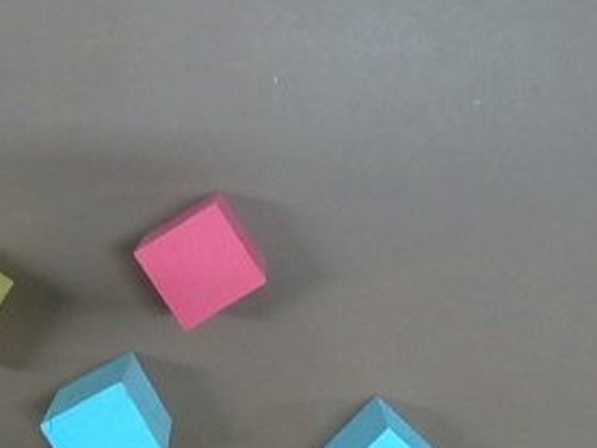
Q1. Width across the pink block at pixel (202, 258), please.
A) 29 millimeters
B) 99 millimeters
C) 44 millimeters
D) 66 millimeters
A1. D

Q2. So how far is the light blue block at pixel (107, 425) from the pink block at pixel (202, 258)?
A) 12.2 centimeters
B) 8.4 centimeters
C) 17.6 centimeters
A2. A

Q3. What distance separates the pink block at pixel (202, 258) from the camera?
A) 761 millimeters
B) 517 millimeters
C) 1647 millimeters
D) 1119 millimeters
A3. B

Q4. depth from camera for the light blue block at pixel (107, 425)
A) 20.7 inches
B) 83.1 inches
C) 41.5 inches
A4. A

